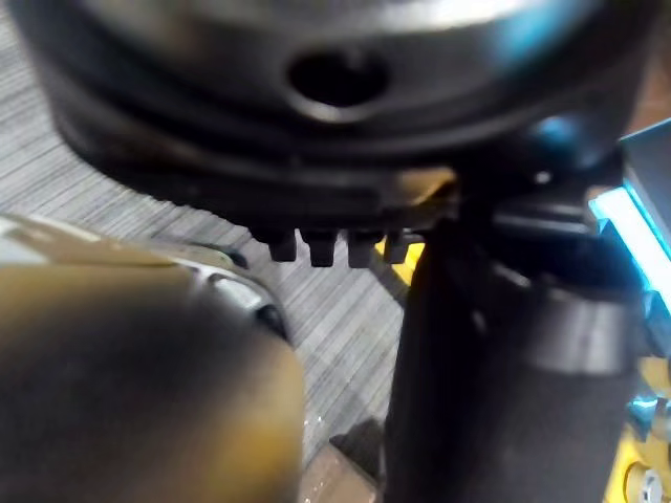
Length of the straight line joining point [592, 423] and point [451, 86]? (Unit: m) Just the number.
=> 0.051
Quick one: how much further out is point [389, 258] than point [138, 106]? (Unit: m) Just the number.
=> 0.072
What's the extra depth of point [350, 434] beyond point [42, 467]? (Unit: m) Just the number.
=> 0.527
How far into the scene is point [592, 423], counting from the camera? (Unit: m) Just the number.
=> 0.043
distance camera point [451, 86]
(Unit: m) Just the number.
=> 0.043
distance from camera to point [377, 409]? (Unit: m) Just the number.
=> 0.715
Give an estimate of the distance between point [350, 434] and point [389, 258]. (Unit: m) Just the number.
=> 0.600
